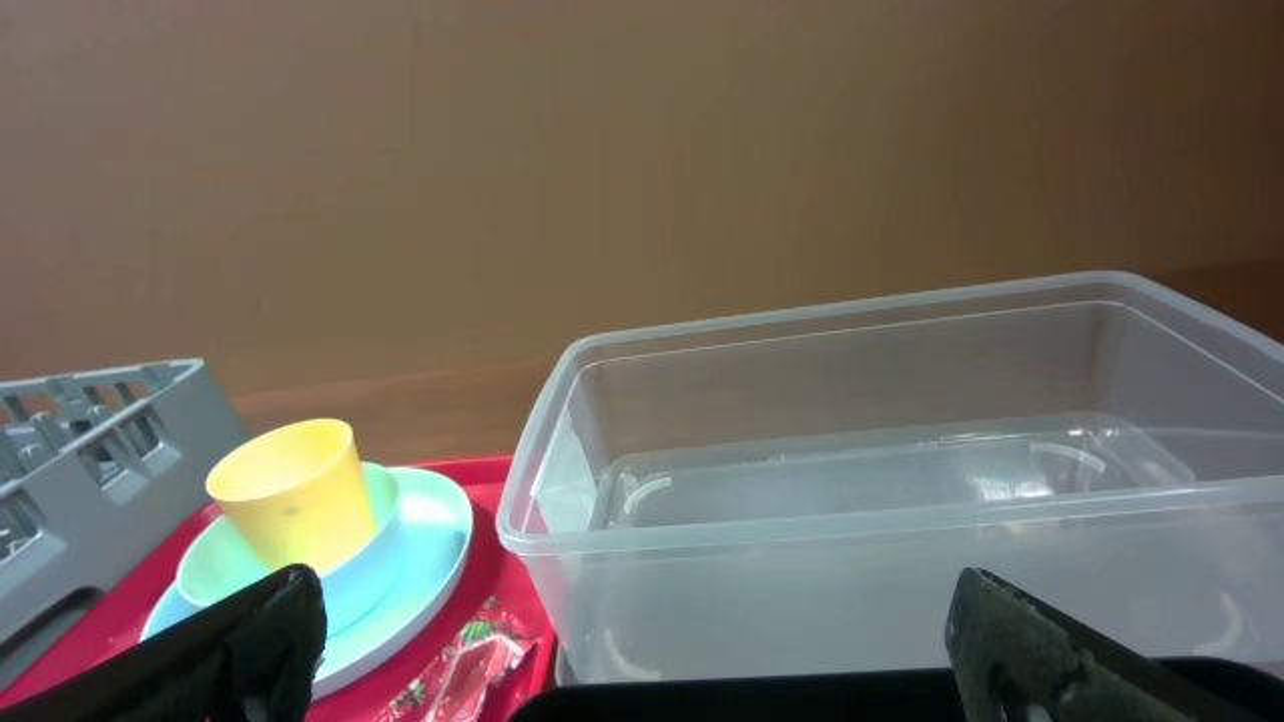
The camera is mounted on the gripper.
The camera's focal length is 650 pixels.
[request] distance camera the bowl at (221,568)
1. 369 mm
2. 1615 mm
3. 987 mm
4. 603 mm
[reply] 1. 369 mm
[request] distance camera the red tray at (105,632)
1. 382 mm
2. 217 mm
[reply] 1. 382 mm
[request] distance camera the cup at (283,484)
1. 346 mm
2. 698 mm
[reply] 1. 346 mm
